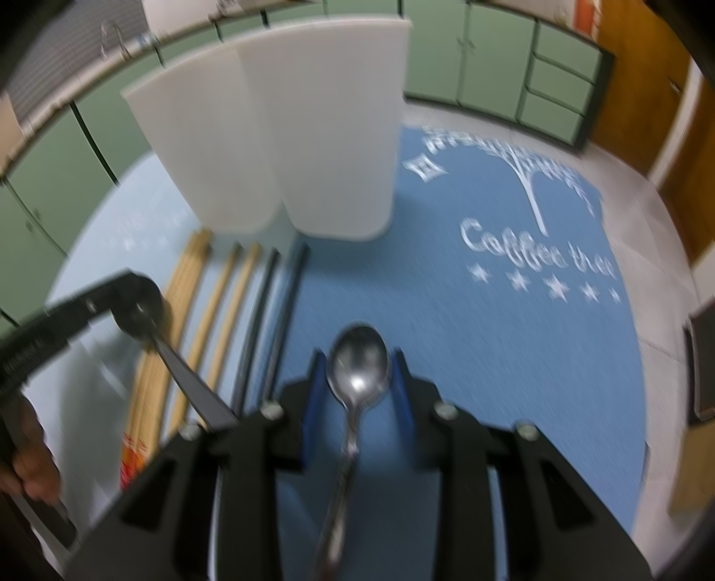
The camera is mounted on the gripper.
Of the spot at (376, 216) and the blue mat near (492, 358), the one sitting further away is the spot at (376, 216).
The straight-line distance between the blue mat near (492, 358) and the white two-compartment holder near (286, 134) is 143 mm.
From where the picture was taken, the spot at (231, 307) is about 143 mm away.
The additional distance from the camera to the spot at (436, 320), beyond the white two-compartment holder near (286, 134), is 32 mm.
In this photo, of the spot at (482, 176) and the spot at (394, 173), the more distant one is the spot at (482, 176).
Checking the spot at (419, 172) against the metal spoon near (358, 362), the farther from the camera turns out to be the spot at (419, 172).
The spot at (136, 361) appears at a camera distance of 129 mm.
